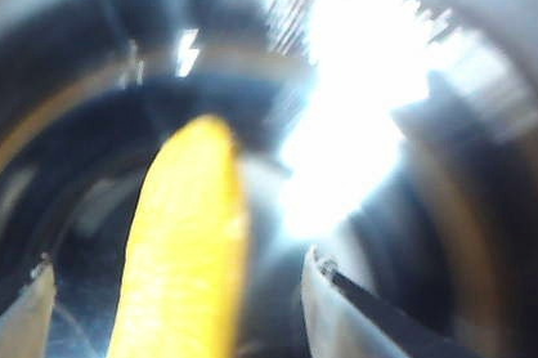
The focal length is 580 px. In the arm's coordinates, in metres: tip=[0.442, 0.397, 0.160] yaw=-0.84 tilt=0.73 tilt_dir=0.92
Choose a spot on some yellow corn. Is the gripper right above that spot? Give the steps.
Yellow corn: pixel (183, 277)
Going straight down, the gripper lands at: (214, 317)
Error right in the image: about -0.009 m
Error up in the image: about 0.011 m
Image right, in the arm's axes = (cos(yaw), sin(yaw)) = (cos(-0.84), sin(-0.84)) = (0.667, -0.745)
Image up, in the arm's axes = (-sin(yaw), cos(yaw)) = (0.745, 0.667)
Move = error right * image right + error up * image up = -0.009 * (0.667, -0.745) + 0.011 * (0.745, 0.667) = (0.002, 0.014) m
New position = tip + move = (0.442, 0.397) + (0.002, 0.014) = (0.444, 0.411) m
Length of the move = sqrt(0.002^2 + 0.014^2) = 0.014 m
Lined up (within 0.02 m)? 0.014 < 0.02, so yes
